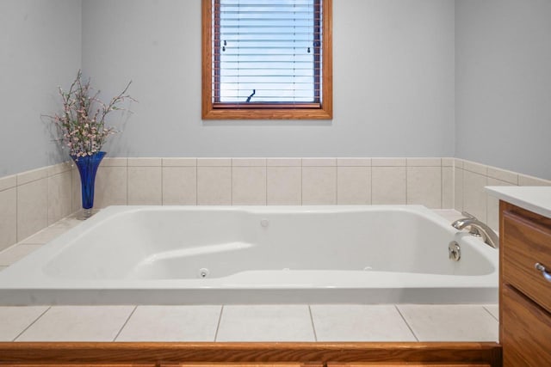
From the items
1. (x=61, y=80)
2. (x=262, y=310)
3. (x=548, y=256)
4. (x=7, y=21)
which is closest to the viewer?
(x=548, y=256)

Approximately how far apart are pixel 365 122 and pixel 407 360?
1.83 meters

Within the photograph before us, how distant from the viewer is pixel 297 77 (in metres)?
2.87

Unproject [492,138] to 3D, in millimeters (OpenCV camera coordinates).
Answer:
(1143, -235, 2336)

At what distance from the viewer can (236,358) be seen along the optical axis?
1.19m

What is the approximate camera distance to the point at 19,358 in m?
1.19

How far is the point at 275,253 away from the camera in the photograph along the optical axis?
8.46ft

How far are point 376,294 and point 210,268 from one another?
4.36 feet

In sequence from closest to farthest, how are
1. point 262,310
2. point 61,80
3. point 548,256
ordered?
point 548,256
point 262,310
point 61,80

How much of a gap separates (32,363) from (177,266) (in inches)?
52.1

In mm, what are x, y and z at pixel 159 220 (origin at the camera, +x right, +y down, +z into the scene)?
(-672, 215, 2578)

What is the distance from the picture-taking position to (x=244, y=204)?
110 inches

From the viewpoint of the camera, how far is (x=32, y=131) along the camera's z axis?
2.23m

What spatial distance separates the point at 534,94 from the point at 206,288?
1.63 metres

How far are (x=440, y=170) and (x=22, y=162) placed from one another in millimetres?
2365

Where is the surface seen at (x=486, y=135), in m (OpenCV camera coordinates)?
(1.14, -0.26, 2.40)

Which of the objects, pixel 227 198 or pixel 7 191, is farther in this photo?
pixel 227 198

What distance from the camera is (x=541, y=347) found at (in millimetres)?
945

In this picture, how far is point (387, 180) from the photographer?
110 inches

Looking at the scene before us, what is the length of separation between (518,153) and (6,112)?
2357mm

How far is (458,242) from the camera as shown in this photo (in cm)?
203

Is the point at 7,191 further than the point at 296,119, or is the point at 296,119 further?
the point at 296,119

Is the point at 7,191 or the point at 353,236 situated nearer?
the point at 7,191
